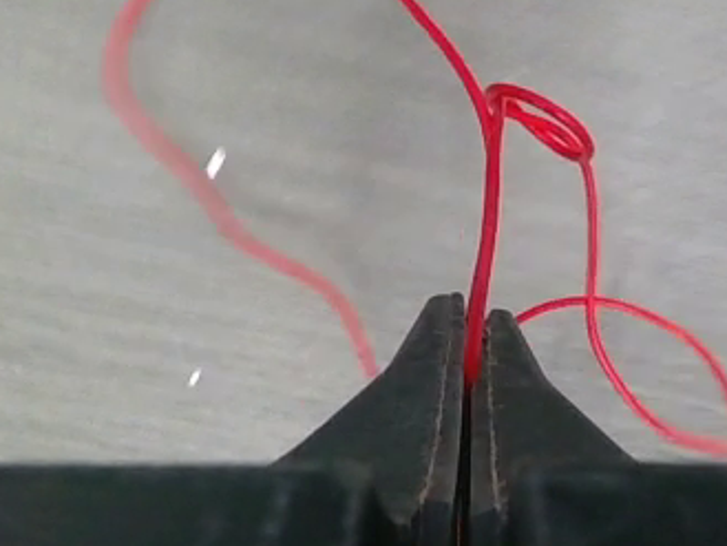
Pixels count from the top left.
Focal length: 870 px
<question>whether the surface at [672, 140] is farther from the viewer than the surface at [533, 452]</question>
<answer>Yes</answer>
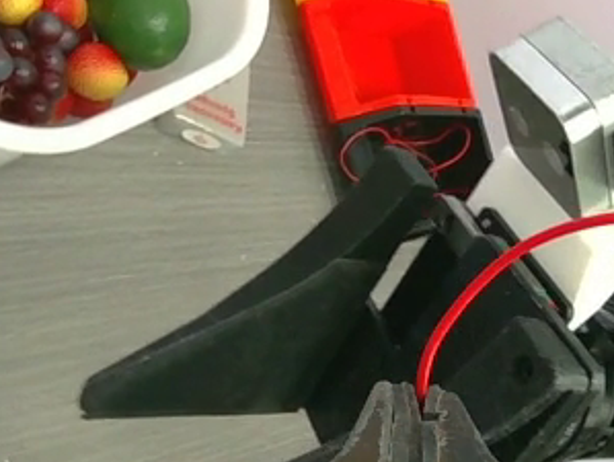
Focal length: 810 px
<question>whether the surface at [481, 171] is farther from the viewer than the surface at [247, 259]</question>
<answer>Yes</answer>
